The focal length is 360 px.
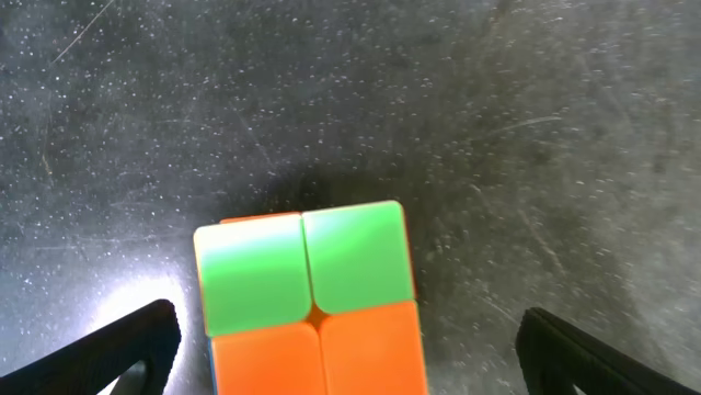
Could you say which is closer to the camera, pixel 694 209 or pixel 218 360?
pixel 218 360

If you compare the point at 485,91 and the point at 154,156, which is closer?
the point at 154,156

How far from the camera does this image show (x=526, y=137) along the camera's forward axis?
15.5 centimetres

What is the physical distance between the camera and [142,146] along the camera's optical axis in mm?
129

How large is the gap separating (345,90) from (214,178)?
0.200 feet

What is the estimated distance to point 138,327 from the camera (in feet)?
0.26

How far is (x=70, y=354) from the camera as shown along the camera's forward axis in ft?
0.22

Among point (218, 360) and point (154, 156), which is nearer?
point (218, 360)

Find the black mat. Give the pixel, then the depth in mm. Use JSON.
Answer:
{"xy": [494, 110], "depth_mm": 154}

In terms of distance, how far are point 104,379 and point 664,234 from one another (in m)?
0.21

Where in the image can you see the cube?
[310, 288]

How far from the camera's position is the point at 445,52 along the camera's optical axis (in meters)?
0.15

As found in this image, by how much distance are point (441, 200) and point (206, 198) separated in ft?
0.30

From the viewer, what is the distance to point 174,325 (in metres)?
0.10

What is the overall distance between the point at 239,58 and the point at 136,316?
9.8 cm

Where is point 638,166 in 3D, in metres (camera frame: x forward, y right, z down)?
(0.165, 0.134, -0.016)

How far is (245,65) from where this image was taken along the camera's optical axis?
0.452 ft

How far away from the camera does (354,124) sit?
14.2 centimetres

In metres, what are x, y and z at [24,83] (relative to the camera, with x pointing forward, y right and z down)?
(0.125, -0.113, -0.041)
